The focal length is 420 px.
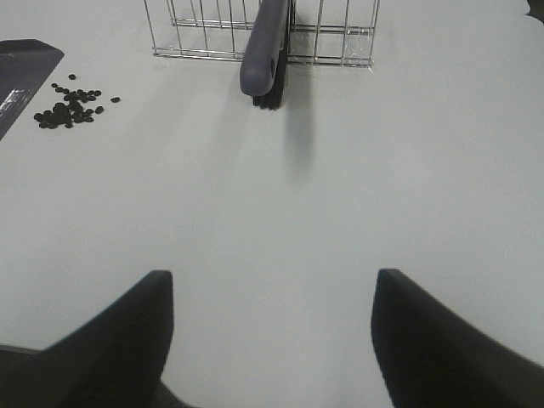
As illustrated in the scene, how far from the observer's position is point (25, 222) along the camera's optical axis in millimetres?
417

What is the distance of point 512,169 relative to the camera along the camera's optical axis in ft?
1.467

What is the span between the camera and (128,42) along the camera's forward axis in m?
0.615

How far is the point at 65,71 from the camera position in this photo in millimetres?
570

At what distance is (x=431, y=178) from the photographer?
17.37 inches

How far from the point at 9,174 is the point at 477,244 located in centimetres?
47.5

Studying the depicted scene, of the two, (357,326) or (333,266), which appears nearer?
(357,326)

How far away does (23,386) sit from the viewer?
65mm

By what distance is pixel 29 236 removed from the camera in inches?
16.01

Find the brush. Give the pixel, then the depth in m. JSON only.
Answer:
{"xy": [265, 51], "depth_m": 0.354}

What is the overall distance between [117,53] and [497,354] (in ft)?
2.025

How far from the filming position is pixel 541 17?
0.639 metres

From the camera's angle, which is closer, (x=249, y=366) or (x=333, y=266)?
(x=249, y=366)

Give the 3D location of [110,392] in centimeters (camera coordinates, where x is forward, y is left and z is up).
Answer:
(7.5, 2.8, -3.6)

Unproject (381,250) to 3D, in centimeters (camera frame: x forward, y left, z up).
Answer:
(38.9, -9.9, -5.6)

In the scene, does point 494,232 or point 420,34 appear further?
point 420,34

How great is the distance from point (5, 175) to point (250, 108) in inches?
10.90

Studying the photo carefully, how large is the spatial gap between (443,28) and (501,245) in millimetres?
368

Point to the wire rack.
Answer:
(205, 35)

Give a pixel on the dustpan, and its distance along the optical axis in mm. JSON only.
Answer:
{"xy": [21, 59], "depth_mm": 587}
